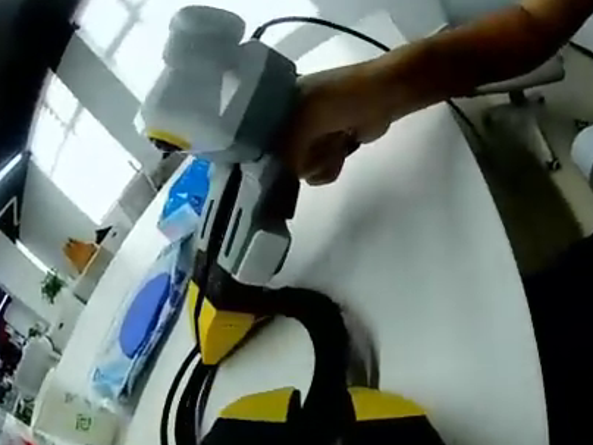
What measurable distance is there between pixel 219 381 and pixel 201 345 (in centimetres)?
2.9

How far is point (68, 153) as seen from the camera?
11.557 ft

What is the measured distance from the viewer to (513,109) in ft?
4.30

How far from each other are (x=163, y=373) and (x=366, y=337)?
19.7 cm

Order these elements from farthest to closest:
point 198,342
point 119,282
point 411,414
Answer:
point 119,282 > point 198,342 > point 411,414

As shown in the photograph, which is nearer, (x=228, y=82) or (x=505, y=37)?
(x=228, y=82)

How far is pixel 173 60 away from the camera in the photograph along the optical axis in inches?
4.89

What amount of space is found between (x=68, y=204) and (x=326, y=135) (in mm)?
5511

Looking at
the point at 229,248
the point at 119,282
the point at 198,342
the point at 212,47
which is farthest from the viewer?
the point at 119,282

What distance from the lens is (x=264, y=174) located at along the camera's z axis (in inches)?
5.98

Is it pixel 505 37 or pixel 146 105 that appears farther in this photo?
pixel 505 37

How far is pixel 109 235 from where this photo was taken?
3169 mm

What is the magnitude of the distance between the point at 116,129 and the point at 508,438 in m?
3.97

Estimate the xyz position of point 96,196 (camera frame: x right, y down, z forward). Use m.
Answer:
(-3.037, -0.444, 3.992)

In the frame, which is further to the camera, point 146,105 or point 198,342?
point 198,342

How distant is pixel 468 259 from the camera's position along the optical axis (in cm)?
12.5

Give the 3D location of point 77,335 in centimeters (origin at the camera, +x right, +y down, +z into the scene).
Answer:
(-65.8, 31.2, 70.5)

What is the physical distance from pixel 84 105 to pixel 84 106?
1.8 centimetres

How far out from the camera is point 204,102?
0.435 ft

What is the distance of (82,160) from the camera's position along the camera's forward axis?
3.56m

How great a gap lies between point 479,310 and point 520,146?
145.0 cm

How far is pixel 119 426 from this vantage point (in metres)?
0.22

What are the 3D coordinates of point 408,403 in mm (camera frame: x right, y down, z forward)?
(34, 57, 81)
